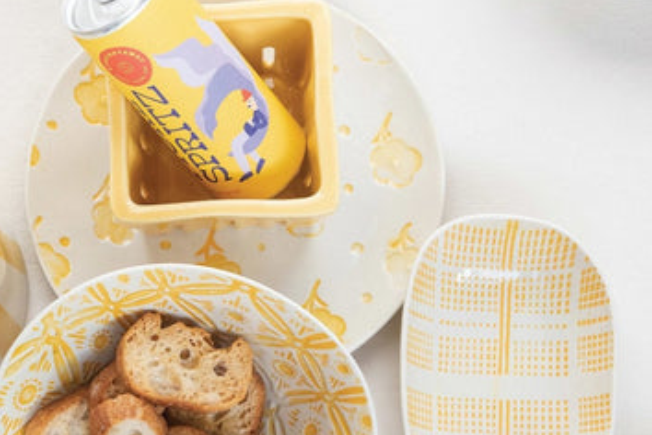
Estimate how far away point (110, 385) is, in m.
0.784
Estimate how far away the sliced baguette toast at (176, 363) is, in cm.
77.3
